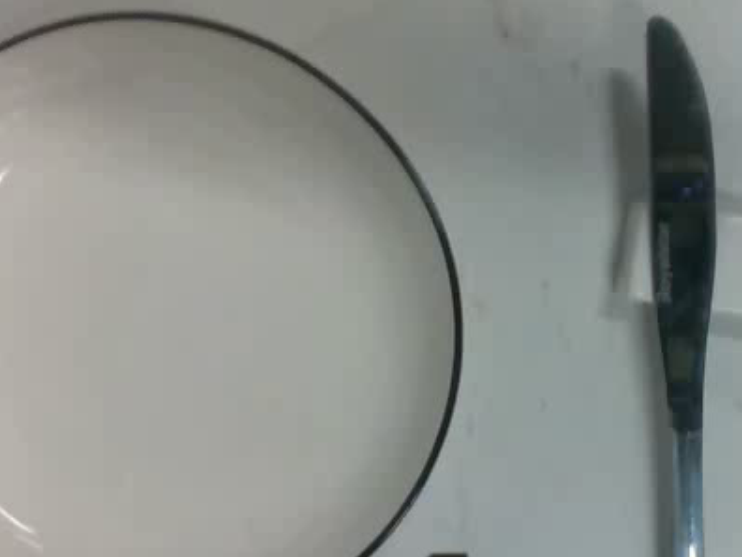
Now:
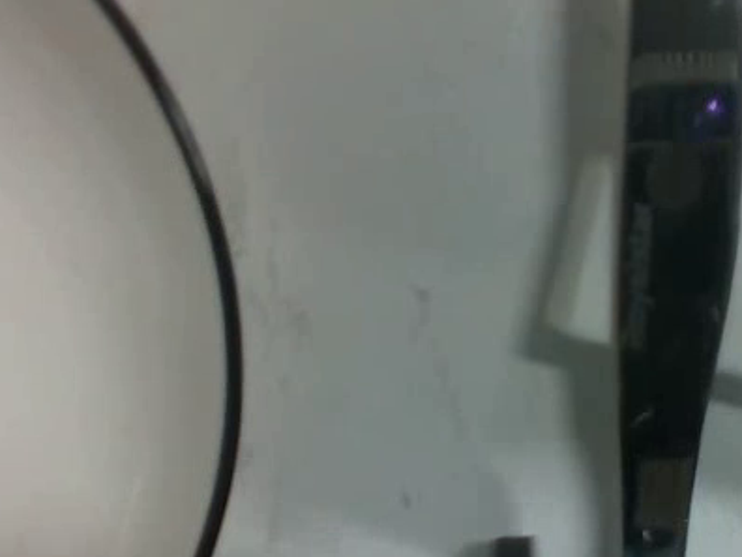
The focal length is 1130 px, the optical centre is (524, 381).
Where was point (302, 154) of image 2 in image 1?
[475, 214]
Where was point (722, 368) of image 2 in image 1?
[715, 311]
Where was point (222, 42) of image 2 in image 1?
[430, 158]
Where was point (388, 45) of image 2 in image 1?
[518, 152]
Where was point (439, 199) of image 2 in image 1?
[551, 233]
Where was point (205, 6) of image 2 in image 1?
[420, 140]
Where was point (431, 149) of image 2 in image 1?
[545, 205]
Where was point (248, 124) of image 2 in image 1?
[446, 201]
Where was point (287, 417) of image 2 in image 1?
[475, 360]
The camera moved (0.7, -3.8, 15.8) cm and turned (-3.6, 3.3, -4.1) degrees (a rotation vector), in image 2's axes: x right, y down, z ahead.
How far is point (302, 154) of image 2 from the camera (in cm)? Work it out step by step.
Same point in image 1: (475, 214)
Lens distortion: small
Corrected for the turn = (475, 214) rotated by (3.6, -3.3, 4.1) degrees = (423, 134)
Parallax in x = 423 - 302 = 121 px
Pixels from centre = 423 - 524 = -101 px
Depth = (focal length * move right - pixels from centre * move ahead) / parallax = (1130 * 0.7 - (-101) * 15.8) / 121 = (791 - (-1595.8)) / 121 = 2386.8 / 121 = 19.7 cm
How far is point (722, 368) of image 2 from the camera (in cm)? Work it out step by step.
Same point in image 1: (715, 311)
Lens distortion: small
Corrected for the turn = (715, 311) rotated by (3.6, -3.3, 4.1) degrees = (657, 252)
Parallax in y = 252 - 368 = -116 px
Pixels from centre = 252 - 381 = -129 px
Depth = (focal length * move down - pixels from centre * move ahead) / parallax = (1130 * (-3.8) - (-129) * 15.8) / (-116) = (-4294 - (-2038.2)) / (-116) = -2255.8 / (-116) = 19.4 cm
